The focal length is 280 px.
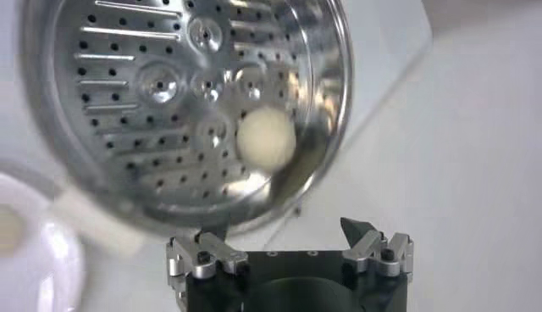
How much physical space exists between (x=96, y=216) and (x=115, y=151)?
0.239 ft

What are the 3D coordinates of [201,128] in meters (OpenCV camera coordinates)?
(-0.081, -0.037, 0.316)

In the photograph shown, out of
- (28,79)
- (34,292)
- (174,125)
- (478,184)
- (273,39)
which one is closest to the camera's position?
(28,79)

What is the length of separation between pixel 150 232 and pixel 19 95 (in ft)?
0.90

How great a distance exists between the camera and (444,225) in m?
0.45

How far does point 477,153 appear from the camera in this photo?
439mm

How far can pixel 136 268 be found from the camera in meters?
0.45

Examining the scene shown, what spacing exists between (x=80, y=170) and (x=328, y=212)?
0.48 m

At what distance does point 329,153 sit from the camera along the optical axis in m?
0.32

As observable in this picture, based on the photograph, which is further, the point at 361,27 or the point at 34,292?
the point at 361,27

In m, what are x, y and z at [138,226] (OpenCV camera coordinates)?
(-0.116, 0.056, 0.239)

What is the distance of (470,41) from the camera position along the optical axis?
0.62 m

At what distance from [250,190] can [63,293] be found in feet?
1.00

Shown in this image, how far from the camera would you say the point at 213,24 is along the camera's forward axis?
302 millimetres

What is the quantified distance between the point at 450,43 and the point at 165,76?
0.68 m

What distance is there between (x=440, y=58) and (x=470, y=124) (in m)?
0.24

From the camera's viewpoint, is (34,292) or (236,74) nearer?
(236,74)

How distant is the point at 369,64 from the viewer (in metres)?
0.61

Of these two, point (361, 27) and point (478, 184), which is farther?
point (361, 27)

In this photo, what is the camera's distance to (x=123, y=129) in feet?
0.91

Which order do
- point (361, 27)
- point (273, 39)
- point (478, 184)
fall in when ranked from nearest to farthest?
point (273, 39)
point (478, 184)
point (361, 27)

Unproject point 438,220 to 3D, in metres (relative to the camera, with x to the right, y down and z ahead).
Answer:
(0.269, 0.095, 0.450)

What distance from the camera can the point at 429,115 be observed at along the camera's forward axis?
547 mm
